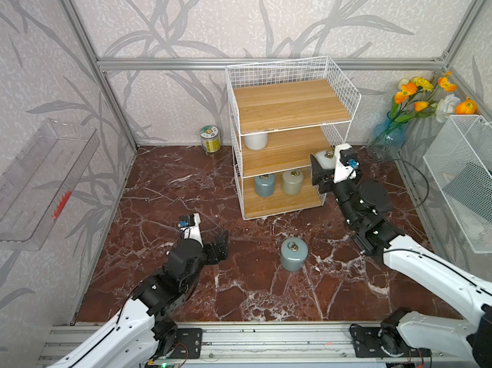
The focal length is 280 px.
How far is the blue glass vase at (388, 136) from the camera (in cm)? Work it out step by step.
Actual size ~ 21.7 cm
Opposite edges: (376, 160), (401, 112)
Size in the image = sqrt((401 - 376)**2 + (160 - 112)**2) = 54 px
Depth = focal length * actual size / size in the image = 280 * 21.7 / 54 = 112.5 cm
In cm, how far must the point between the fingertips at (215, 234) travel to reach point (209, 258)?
10.2
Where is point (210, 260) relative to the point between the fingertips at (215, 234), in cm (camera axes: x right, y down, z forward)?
-0.1, 4.6, -9.3
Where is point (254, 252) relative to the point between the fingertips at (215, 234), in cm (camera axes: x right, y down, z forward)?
11.1, 8.5, 10.8
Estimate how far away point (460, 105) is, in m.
0.837
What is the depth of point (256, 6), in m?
0.847
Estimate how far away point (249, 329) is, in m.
0.784
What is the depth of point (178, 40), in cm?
91.9
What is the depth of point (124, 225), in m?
0.984
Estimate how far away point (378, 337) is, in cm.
75.1
